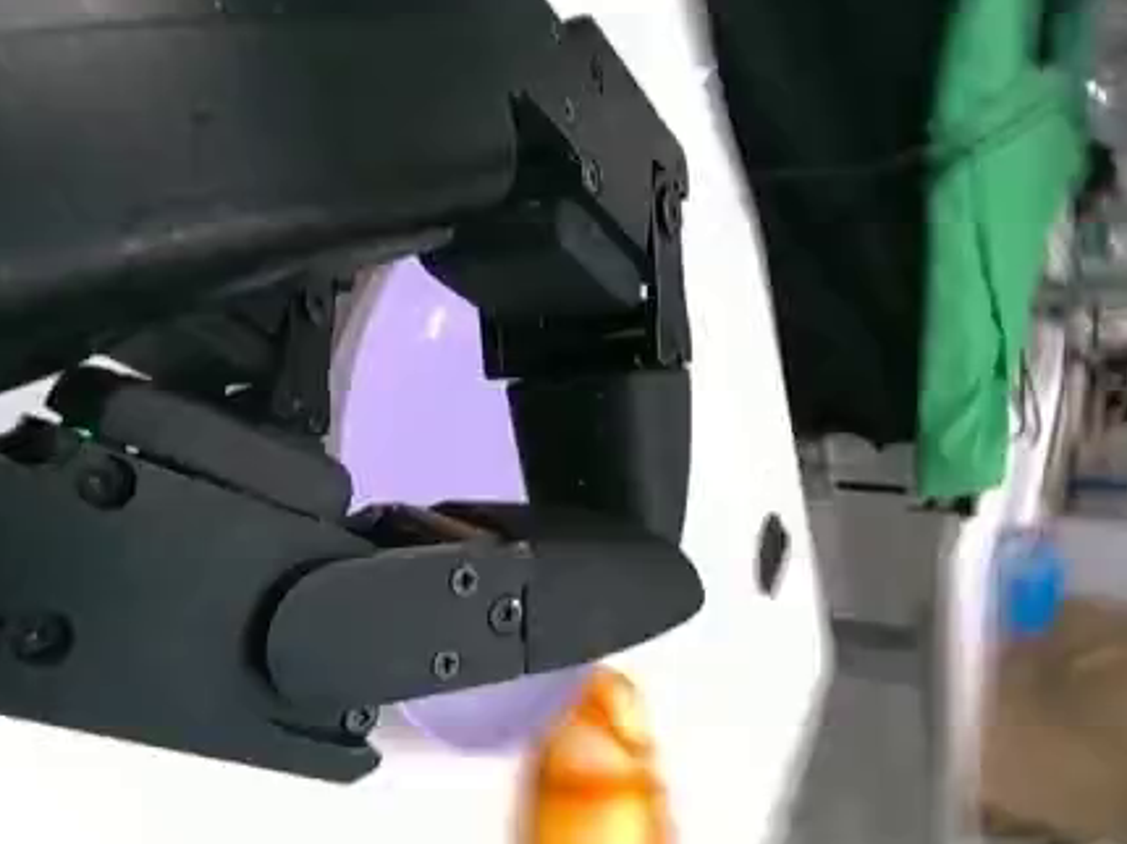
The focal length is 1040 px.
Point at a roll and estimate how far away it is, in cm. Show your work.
Pixel: (593, 805)
Opposite edges: (524, 803), (662, 783)
Span in pixels = √((662 - 524)² + (803 - 783)²) = 139 px
Physical span ≈ 6.1 cm
Distance = focal length · physical span / span in pixels = 1040 · 6.1 / 139 = 45.6 cm
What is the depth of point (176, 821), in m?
0.274
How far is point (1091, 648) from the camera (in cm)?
126.0
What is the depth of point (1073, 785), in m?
1.233
